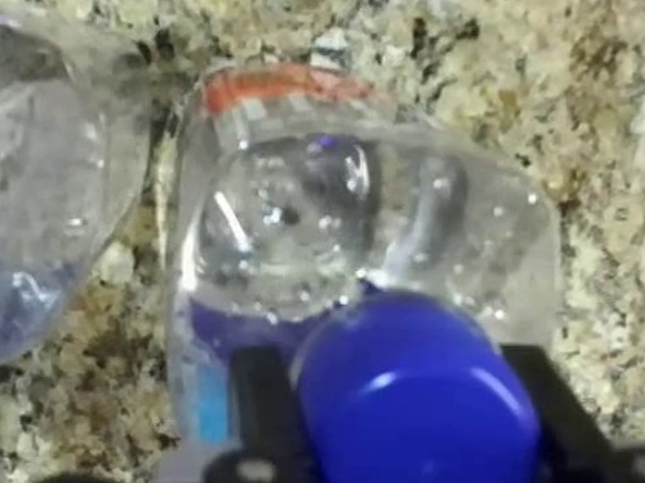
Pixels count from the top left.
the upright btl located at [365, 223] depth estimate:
0.189m
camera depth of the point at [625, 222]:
0.324m
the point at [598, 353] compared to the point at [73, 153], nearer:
the point at [73, 153]
